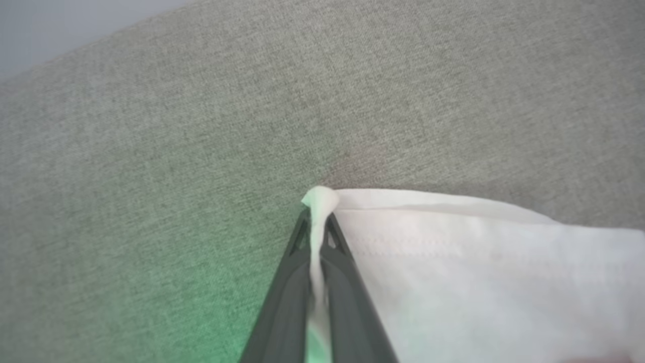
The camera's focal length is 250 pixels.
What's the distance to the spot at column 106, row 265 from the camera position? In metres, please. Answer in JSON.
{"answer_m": 0.099}

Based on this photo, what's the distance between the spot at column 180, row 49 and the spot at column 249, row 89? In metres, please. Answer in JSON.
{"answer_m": 0.038}

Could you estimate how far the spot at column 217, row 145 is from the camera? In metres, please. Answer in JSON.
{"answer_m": 0.103}

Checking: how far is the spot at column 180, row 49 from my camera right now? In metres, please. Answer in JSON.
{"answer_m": 0.111}

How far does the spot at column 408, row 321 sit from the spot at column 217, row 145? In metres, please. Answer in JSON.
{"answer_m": 0.103}

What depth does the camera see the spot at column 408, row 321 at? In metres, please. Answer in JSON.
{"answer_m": 0.095}

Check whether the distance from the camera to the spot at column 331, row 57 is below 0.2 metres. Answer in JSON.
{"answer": true}

